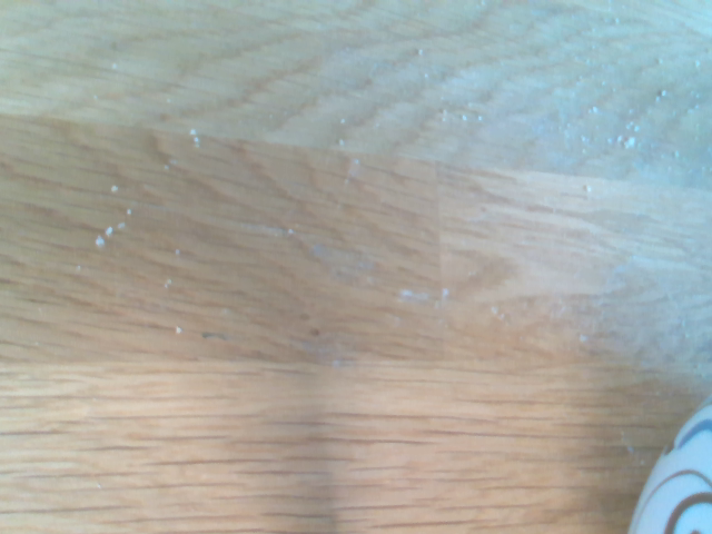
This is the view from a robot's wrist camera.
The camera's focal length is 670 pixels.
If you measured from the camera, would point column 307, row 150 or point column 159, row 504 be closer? Measured from the camera, the closer of point column 307, row 150 and point column 159, row 504 is point column 159, row 504.
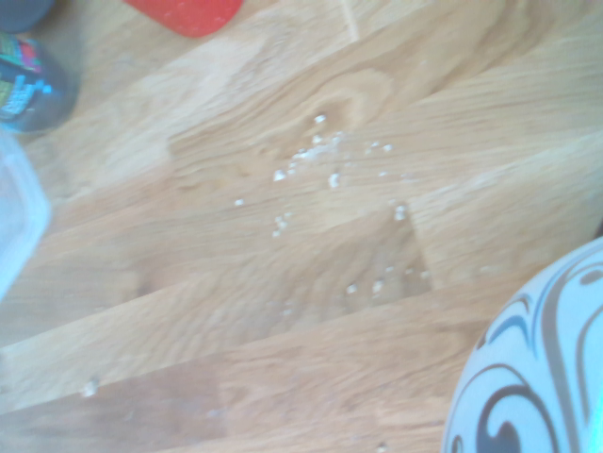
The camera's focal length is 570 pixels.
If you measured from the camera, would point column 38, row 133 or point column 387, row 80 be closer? Measured from the camera, the closer of point column 38, row 133 and point column 387, row 80 is point column 387, row 80.
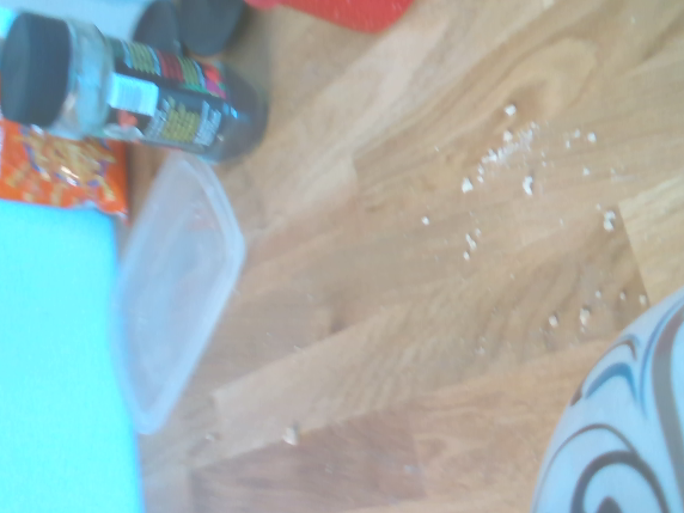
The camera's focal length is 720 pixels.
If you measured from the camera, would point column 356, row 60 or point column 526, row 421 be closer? Measured from the camera, the closer of point column 356, row 60 and point column 526, row 421 is point column 526, row 421.
